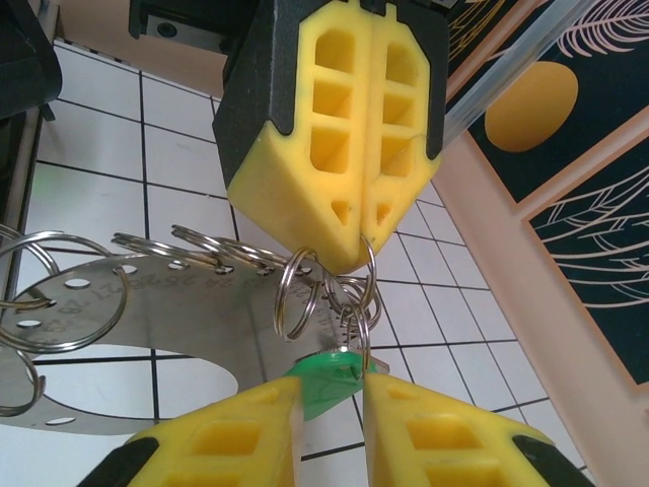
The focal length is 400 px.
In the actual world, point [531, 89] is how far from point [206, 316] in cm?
The vector from point [531, 89] to point [206, 316] has a length of 84.7 cm.
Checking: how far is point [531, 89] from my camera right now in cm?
From the lens, point [531, 89] is about 76.7 cm away.
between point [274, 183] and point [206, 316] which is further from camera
Seen from the camera, of point [274, 183] and point [206, 316] the further one is point [206, 316].
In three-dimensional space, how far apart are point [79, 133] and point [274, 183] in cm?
The vector from point [79, 133] to point [274, 183] has a length of 42.7 cm.
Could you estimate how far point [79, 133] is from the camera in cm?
Measured from the camera, point [79, 133] is 42.4 cm away.
